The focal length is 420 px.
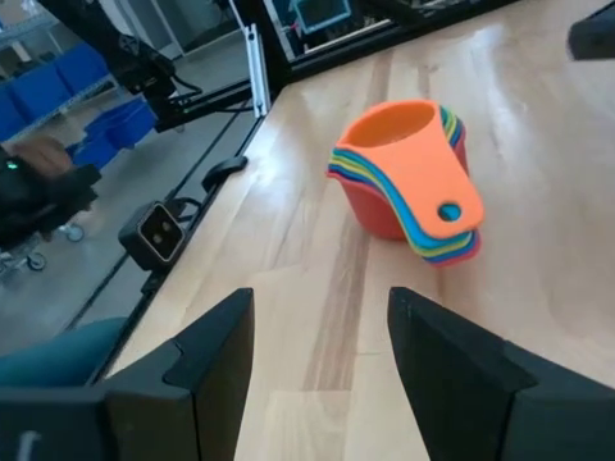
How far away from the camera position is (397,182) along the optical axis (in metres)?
0.214

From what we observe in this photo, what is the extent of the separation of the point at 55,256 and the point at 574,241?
3198 mm

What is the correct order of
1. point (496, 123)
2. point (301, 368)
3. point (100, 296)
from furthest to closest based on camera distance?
point (100, 296)
point (496, 123)
point (301, 368)

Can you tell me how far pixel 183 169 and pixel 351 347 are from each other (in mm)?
3080

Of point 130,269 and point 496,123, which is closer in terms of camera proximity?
point 496,123

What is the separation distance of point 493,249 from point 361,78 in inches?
15.28

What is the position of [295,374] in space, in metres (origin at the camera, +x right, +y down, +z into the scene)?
(-0.007, 0.079, 0.227)

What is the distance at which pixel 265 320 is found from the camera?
0.270 metres

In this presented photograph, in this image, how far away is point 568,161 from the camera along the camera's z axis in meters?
0.276

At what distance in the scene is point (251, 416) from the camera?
0.216m

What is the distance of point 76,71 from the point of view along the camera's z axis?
3.080 metres

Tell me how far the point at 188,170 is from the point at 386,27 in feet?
8.489

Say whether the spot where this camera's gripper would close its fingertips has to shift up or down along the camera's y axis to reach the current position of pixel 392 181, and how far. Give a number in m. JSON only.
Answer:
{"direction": "up", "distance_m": 0.044}

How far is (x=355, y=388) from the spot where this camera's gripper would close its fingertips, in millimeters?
116

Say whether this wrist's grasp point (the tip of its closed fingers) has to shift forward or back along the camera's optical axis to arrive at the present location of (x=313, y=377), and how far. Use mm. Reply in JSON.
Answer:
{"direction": "forward", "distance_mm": 112}

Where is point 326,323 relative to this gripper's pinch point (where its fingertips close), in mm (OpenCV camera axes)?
(8, 36, 139)

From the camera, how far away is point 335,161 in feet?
0.896

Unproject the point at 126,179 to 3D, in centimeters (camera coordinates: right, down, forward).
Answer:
(-157.6, -43.9, 349.9)

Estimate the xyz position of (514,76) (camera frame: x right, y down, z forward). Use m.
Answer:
(0.190, -0.143, 0.395)

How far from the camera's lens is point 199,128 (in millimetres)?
3783

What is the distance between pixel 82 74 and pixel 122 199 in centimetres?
102.5

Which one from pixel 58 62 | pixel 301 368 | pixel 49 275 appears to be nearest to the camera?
pixel 301 368

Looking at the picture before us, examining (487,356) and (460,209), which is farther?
(460,209)

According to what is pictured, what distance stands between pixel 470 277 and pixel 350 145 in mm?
108

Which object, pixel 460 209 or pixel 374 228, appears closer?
pixel 460 209

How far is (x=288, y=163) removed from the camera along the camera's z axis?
1.467 ft

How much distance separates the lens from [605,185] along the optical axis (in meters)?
0.248
